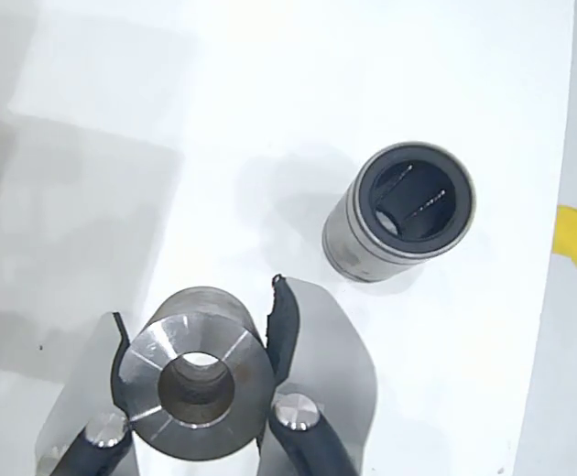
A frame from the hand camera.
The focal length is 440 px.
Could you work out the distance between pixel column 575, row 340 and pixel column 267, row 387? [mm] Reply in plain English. Roughly 974 mm.
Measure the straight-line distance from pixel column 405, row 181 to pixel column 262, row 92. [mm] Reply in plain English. roughly 109 mm
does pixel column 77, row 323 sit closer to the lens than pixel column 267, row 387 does No
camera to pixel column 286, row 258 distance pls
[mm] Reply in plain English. It's roughly 258 mm from the lens.
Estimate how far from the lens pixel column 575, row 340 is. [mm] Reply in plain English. Pixel column 575, row 340 sits about 883 mm away.
